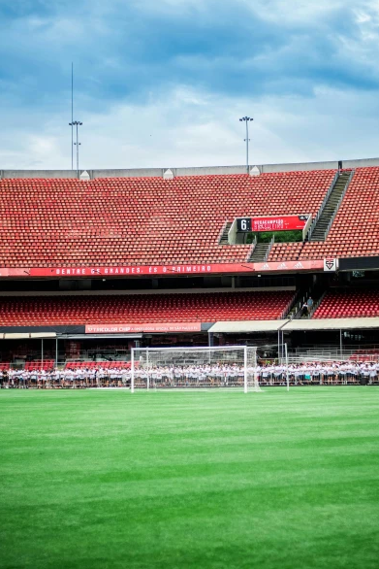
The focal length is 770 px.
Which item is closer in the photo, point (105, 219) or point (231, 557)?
point (231, 557)

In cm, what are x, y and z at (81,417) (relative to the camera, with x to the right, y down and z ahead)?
(-248, 306, 1786)

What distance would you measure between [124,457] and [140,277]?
3321 centimetres

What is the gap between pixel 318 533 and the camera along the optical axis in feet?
21.4

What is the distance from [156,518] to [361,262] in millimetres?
33885

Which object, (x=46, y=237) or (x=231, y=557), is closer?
(x=231, y=557)

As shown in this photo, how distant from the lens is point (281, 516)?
280 inches

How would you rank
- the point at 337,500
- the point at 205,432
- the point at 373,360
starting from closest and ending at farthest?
the point at 337,500 < the point at 205,432 < the point at 373,360

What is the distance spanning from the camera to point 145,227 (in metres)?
46.9

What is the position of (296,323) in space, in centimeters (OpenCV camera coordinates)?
(529, 194, 3794)

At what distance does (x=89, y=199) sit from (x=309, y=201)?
14.4 metres

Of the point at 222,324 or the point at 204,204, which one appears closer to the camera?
the point at 222,324

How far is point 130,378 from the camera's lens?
34698 mm

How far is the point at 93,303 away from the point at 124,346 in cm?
394

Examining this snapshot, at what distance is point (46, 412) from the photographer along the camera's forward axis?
19.7 m

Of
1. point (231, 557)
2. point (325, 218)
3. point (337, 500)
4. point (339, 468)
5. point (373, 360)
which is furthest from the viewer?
point (325, 218)

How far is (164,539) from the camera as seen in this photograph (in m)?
6.54

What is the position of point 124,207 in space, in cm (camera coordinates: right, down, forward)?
(-416, -495, 4938)

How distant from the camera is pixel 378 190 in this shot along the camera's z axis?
46.9m

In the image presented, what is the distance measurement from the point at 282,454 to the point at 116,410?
9.86m

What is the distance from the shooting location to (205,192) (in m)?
50.4

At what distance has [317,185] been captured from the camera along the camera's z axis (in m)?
49.4

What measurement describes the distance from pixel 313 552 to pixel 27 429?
32.8 feet
